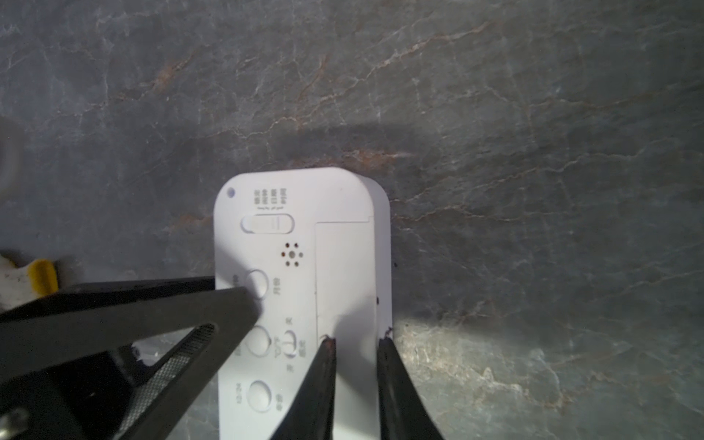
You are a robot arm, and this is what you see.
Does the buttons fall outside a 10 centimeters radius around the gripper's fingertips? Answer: No
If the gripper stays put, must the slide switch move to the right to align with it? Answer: Yes
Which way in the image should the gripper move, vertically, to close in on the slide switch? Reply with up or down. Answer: Up
